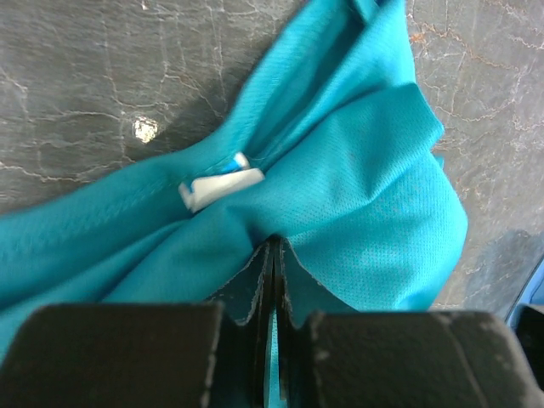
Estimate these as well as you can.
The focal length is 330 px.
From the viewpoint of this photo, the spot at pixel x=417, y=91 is 14.1cm away.
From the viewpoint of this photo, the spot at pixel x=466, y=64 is 20.0cm away.
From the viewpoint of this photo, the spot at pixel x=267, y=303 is 7.9cm away.
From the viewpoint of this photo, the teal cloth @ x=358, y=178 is 13.8cm away.
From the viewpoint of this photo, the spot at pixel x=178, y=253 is 11.4cm away.
